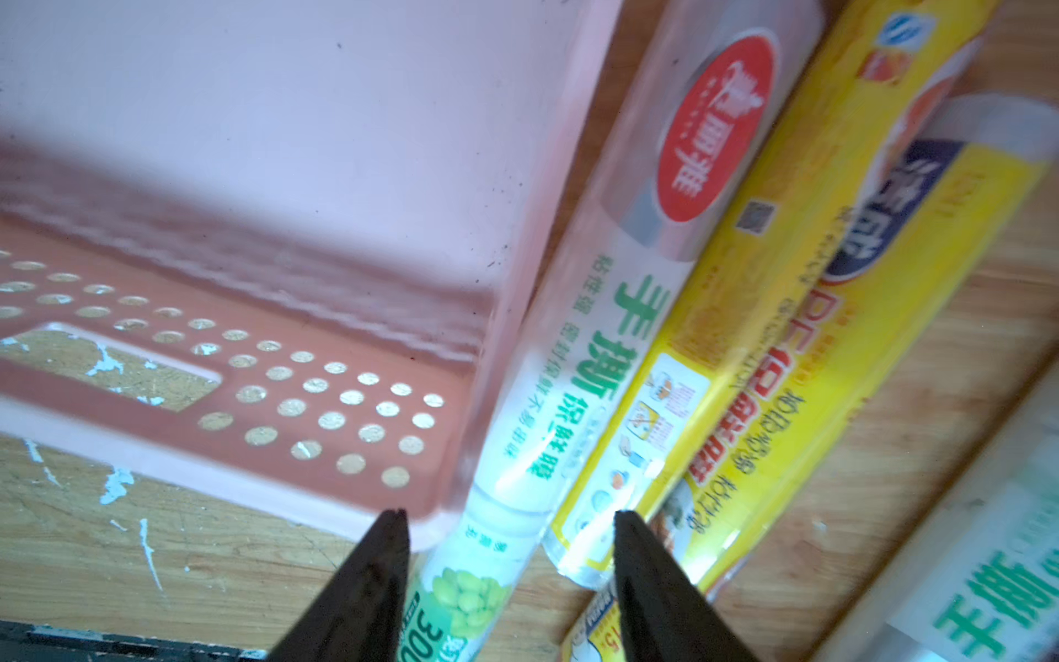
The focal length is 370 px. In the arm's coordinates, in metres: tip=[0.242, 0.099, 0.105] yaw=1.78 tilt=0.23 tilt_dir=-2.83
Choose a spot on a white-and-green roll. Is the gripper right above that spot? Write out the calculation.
White-and-green roll: at (578, 390)
Going straight down, the gripper lands at: (524, 439)
Offset right in the image ≈ 0.019 m
Offset up in the image ≈ 0.019 m
Image right, in the arm's axes = (cos(yaw), sin(yaw)) = (cos(1.78), sin(1.78)) = (-0.208, 0.978)
Image up, in the arm's axes = (-sin(yaw), cos(yaw)) = (-0.978, -0.208)
Move = offset right × image right + offset up × image up = 0.019 × (-0.208, 0.978) + 0.019 × (-0.978, -0.208) = (-0.023, 0.015) m
Target = tip + move = (0.242, 0.099) + (-0.023, 0.015) = (0.219, 0.114) m
Length of the move = √((-0.023)² + 0.015²) = 0.027 m
Lined up (within 0.02 m)? 0.027 ≥ 0.02, so no
